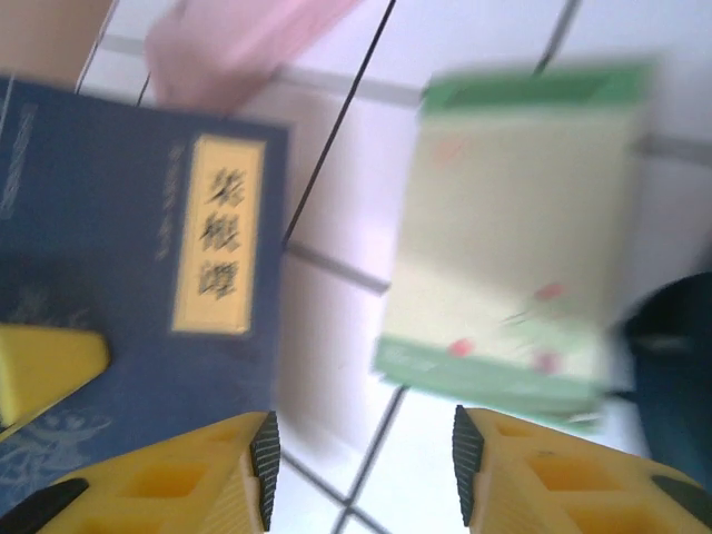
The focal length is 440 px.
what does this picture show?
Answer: a gripper's view of a navy book with a yellow title label and a cream and green booklet-like item lying on white tiles.
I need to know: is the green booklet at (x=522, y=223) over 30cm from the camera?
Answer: no
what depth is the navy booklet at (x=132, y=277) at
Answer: 18.5cm
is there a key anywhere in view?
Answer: no, there's no key in view.
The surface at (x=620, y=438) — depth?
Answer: 16.1cm
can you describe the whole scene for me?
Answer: a navy book with chinese characters on a yellow label lies on the left of a white tiled surface, with a yellow object over it. to the right is a blurry cream item with green borders and reddish flower-like marks, next to something dark. there's also something pink near the top, and the yellow and black gripper fingers show at the bottom.
